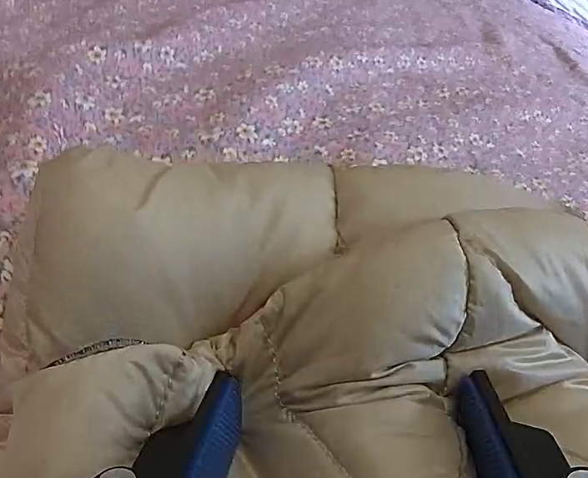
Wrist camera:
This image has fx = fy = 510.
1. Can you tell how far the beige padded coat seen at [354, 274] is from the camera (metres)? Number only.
0.114
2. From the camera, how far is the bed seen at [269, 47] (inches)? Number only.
12.8
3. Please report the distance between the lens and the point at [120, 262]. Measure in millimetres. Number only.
111
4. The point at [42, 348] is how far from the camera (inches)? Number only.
4.2
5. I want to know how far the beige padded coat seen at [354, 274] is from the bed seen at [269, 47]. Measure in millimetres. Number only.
253
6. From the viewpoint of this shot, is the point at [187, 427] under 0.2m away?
yes
